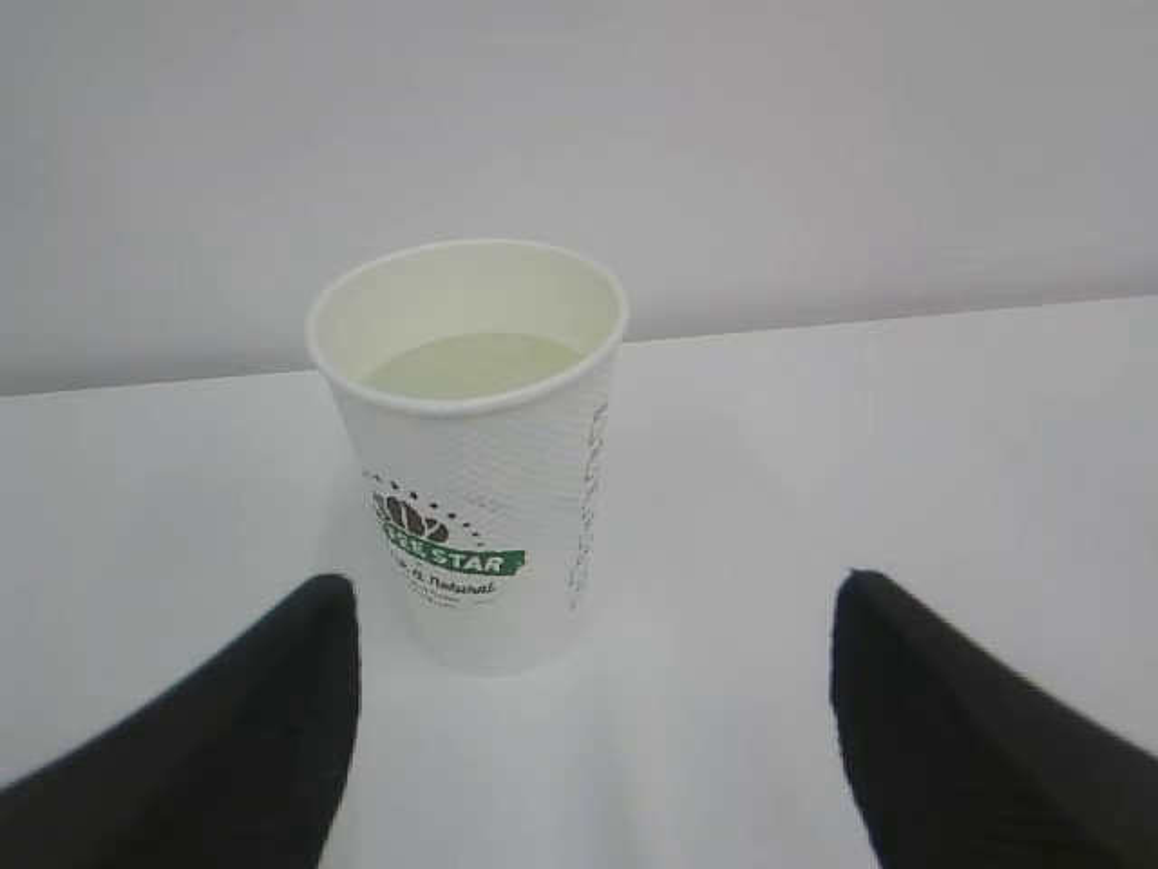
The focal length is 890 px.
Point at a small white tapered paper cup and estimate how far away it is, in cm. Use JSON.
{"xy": [476, 453], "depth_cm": 20.9}
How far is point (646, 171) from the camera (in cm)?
39.5
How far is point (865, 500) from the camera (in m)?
0.340
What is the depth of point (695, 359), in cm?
42.8
